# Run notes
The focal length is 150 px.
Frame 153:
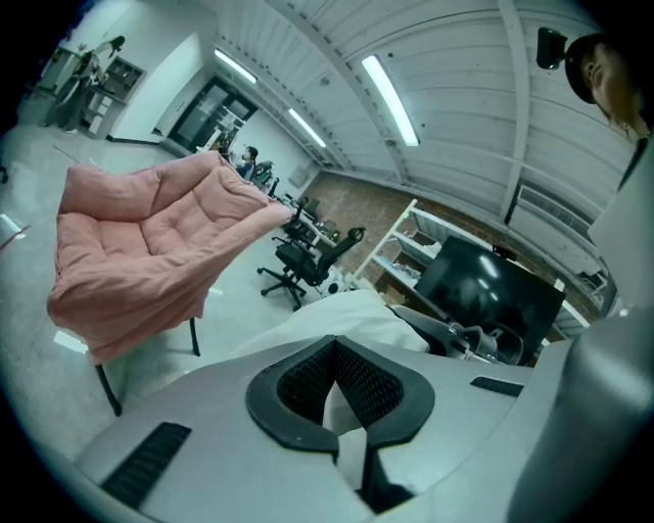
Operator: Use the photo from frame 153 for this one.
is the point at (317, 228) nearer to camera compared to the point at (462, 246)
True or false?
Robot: False
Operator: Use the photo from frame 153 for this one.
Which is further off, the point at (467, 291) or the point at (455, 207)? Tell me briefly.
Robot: Probably the point at (455, 207).
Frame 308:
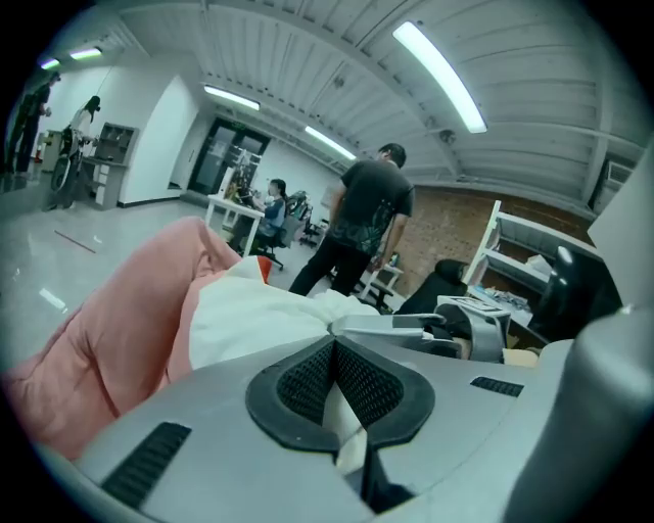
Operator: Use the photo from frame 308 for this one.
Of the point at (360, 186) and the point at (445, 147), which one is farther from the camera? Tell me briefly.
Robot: My answer is the point at (445, 147).
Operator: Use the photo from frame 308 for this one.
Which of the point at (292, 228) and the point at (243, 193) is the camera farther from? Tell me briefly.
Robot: Farther: the point at (292, 228)
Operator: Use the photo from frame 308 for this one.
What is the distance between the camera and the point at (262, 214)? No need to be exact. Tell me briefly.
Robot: It's about 1.6 metres away.
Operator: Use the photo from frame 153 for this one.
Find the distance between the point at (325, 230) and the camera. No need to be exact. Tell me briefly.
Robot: Around 3.3 metres.
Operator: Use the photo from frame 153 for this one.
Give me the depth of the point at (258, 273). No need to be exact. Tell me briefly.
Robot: Roughly 1.7 metres from the viewpoint.
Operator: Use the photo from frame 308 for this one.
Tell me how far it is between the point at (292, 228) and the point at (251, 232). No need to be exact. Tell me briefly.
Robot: Roughly 0.6 metres.
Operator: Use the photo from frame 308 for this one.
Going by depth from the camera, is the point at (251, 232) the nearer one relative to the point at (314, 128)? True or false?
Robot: True
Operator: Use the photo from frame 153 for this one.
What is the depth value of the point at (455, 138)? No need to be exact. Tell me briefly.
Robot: Estimated at 1.4 metres.
